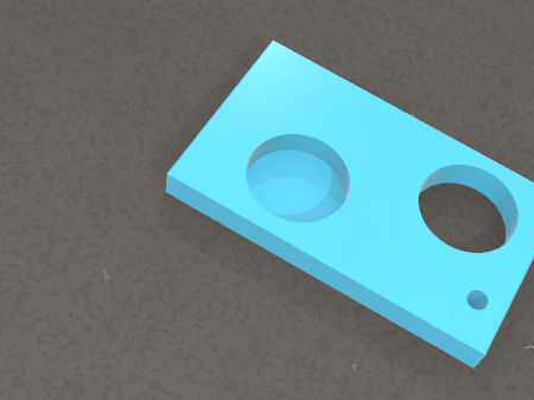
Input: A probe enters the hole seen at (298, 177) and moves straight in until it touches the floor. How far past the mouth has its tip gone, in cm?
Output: 0.8
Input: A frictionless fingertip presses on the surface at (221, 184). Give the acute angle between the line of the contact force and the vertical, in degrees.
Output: 0
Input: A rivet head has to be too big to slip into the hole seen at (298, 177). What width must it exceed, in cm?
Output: 3.1
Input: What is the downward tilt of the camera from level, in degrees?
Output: 57
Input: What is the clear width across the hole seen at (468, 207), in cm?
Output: 3.1
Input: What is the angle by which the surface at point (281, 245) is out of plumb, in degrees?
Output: 1
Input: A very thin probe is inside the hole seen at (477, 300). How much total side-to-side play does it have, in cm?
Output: 0.6
